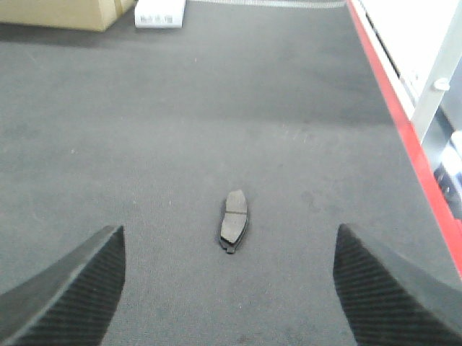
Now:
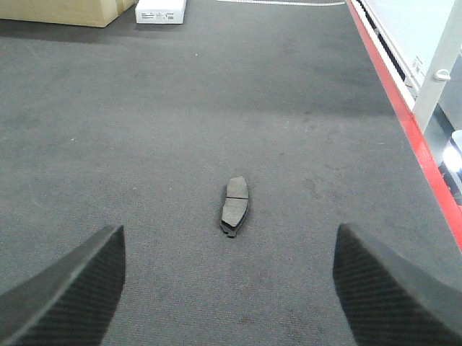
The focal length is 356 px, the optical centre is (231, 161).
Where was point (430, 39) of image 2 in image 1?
[430, 47]
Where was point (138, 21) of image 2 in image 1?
[137, 25]
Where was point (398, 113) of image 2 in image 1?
[397, 122]
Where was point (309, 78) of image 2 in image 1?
[308, 84]
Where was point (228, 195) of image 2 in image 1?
[227, 210]
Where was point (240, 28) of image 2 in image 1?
[239, 31]
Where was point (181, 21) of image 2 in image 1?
[180, 25]
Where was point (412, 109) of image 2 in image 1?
[411, 117]
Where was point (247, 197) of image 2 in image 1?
[246, 212]
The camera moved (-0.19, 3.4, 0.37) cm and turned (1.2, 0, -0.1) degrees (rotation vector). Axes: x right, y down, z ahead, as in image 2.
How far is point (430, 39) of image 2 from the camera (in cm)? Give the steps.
Same point in image 1: (430, 47)
Lens distortion: small
Corrected for the turn = (430, 47) rotated by (-1.2, 0, 0.1) degrees = (429, 56)
Disparity in y = 56 − 39 = 17 px
Pixels from centre = 56 − 161 = -105 px
Depth = (focal length × move down − pixels from centre × move ahead) / disparity = (356 × 3.4 − (-105) × 0.37) / 17 = (1210.4 − (-38.85)) / 17 = 1249.25 / 17 = 73.5 cm
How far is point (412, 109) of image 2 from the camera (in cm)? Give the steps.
Same point in image 1: (411, 117)
Lens distortion: small
Corrected for the turn = (411, 117) rotated by (-1.2, 0, 0.1) degrees = (411, 125)
Disparity in y = 125 − 109 = 16 px
Pixels from centre = 125 − 161 = -36 px
Depth = (focal length × move down − pixels from centre × move ahead) / disparity = (356 × 3.4 − (-36) × 0.37) / 16 = (1210.4 − (-13.32)) / 16 = 1223.72 / 16 = 76.5 cm
